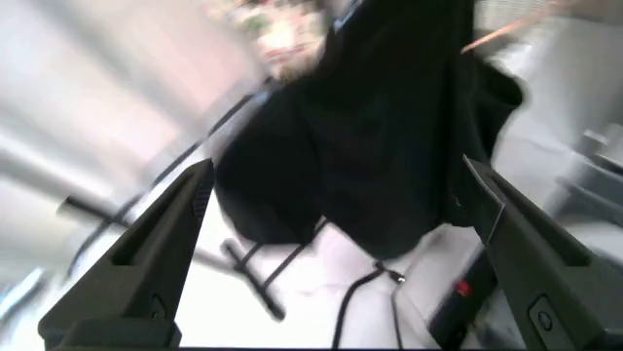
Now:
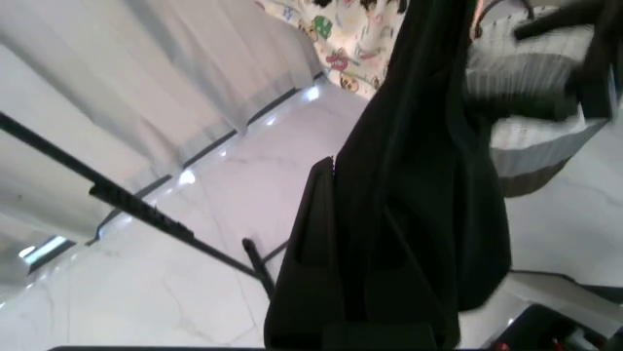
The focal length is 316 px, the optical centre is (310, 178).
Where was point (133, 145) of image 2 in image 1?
[97, 172]
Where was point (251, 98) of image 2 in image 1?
[210, 108]
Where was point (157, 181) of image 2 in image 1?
[127, 205]
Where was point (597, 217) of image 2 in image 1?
[529, 162]
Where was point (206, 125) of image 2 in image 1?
[168, 141]
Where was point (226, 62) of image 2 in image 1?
[177, 78]
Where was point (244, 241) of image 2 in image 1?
[225, 244]
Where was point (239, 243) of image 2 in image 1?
[219, 248]
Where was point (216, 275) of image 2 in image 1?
[201, 282]
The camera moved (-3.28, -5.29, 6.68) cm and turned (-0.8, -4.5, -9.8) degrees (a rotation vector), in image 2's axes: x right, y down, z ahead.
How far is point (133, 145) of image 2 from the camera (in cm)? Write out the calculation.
Same point in image 1: (97, 172)
Lens distortion: small
With the camera's turn undone = (97, 172) rotated by (0.8, 4.5, 9.8) degrees = (135, 136)
Shift in y = 136 - 145 = -9 px, too small to triangulate
Estimated depth ≈ 141.3 cm
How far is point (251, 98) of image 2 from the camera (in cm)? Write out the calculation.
Same point in image 1: (210, 108)
Lens distortion: small
With the camera's turn undone = (210, 108) rotated by (0.8, 4.5, 9.8) degrees = (250, 91)
Shift in y = 91 - 98 = -7 px, too small to triangulate
Estimated depth ≈ 159.3 cm
